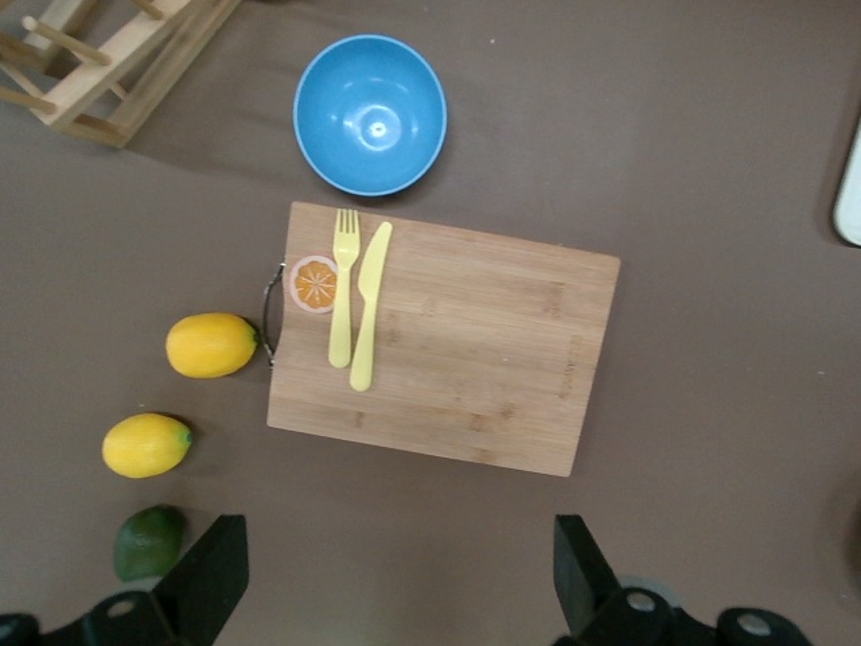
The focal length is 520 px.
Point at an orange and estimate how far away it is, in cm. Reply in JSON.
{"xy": [312, 281], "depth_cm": 52.0}
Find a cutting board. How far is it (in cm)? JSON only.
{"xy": [491, 322], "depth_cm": 52.7}
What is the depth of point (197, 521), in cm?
58.7
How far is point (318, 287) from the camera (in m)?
0.521
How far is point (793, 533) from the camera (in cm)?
58.0
